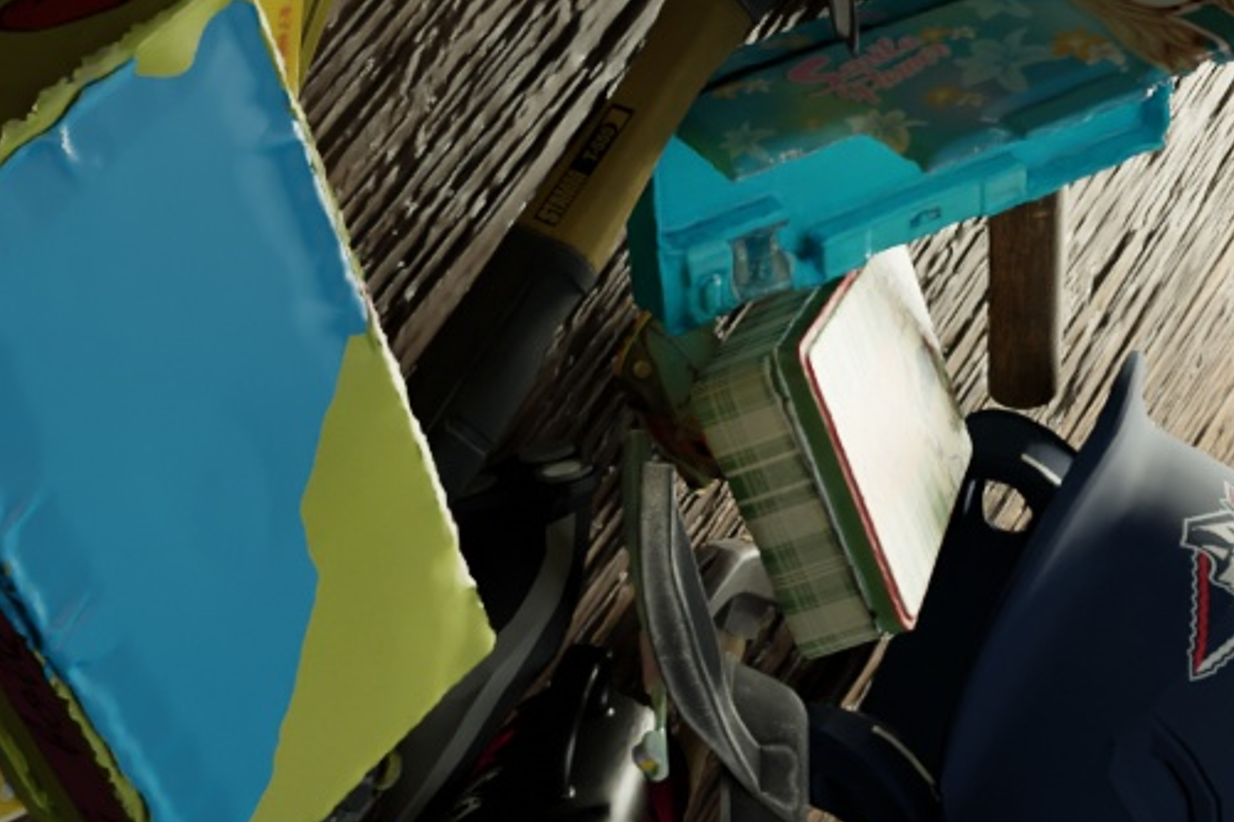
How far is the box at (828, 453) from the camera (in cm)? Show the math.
Edge pixels: (779, 295), (908, 630)
Real size ≈ 13.8 cm
Size in the image = √((908 - 779)² + (630 - 295)²) = 359 px
Focal length ≈ 2260 px
Depth = focal length · real size / size in the image = 2260 · 13.8 / 359 = 86.9 cm
